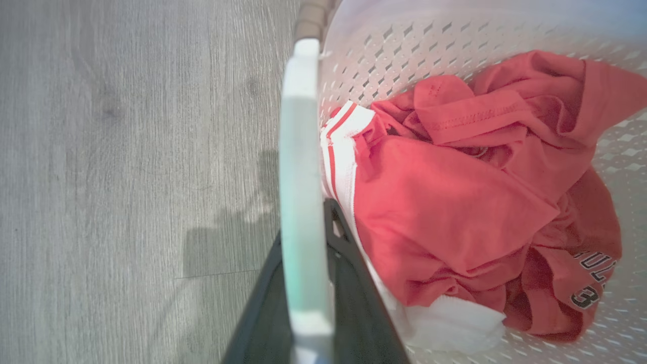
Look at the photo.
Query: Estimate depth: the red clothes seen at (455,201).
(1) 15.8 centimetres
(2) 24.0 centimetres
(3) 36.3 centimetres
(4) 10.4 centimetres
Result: 1
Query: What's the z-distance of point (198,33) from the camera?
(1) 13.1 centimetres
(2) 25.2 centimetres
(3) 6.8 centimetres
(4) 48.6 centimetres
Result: 2
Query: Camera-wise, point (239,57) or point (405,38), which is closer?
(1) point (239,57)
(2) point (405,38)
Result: 2
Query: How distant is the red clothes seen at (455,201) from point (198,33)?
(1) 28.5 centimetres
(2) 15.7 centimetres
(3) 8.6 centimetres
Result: 1
